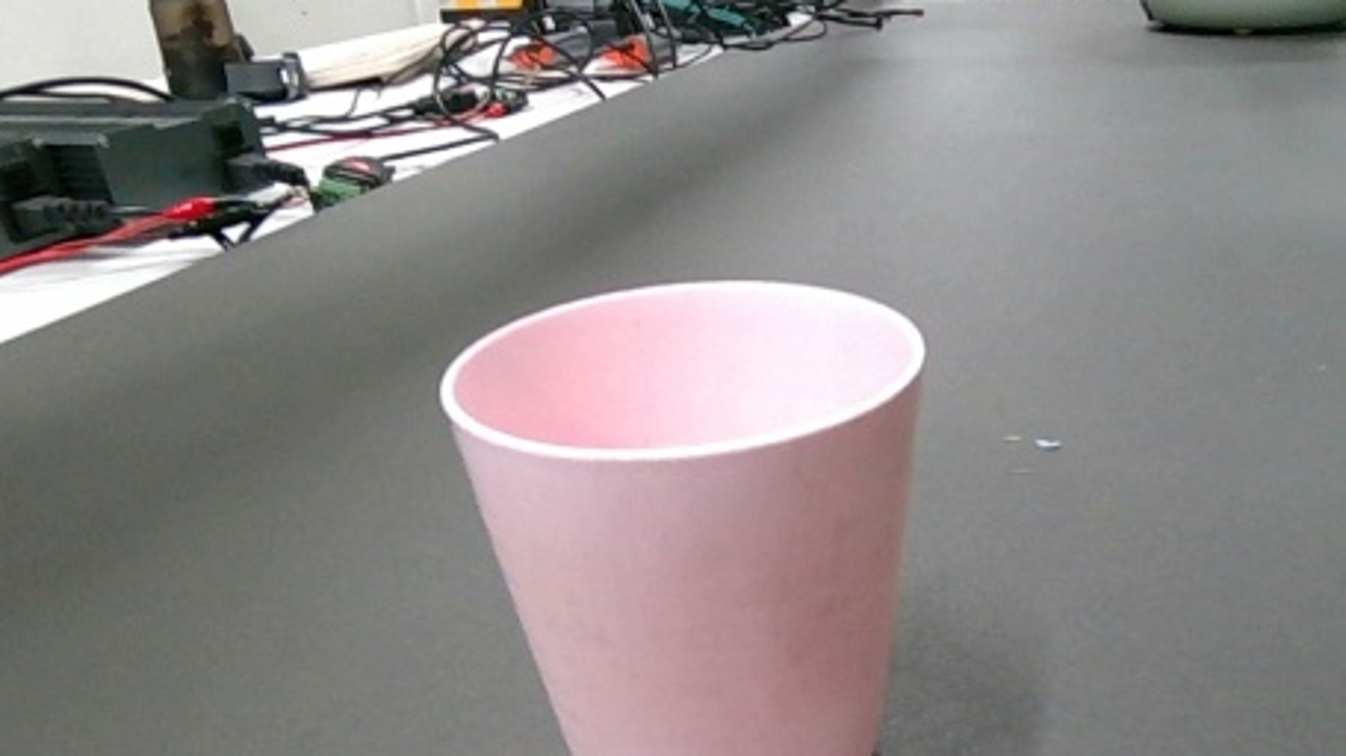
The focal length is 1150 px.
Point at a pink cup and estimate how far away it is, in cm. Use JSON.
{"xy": [709, 592], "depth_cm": 16.6}
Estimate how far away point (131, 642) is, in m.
0.268
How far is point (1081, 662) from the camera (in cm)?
24.3
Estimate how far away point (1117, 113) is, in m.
0.813
